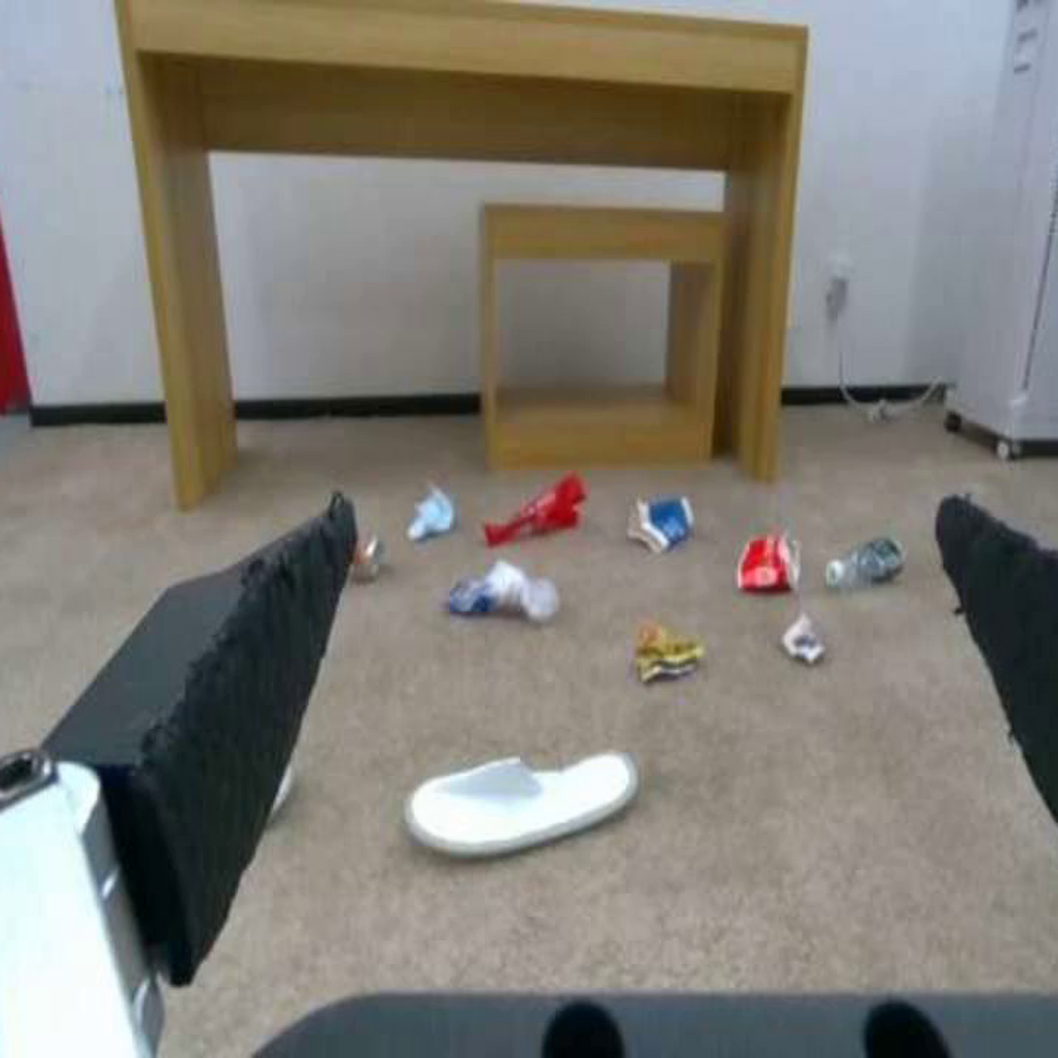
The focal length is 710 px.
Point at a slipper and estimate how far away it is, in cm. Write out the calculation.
Location: (495, 810)
Edges: (412, 832), (636, 769)
Size in the image = √((636 − 412)² + (832 − 769)²) = 233 px
Real size ≈ 25.4 cm
Distance = focal length × real size ÷ size in the image = 710 × 25.4 ÷ 233 = 77.4 cm
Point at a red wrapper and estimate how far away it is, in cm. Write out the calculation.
Location: (548, 512)
Edges: (493, 546), (584, 492)
Size in the image = √((584 − 493)² + (546 − 492)²) = 106 px
Real size ≈ 20.5 cm
Distance = focal length × real size ÷ size in the image = 710 × 20.5 ÷ 106 = 137.3 cm
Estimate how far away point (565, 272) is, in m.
2.139
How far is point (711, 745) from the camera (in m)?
0.901
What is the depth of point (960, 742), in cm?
91.9
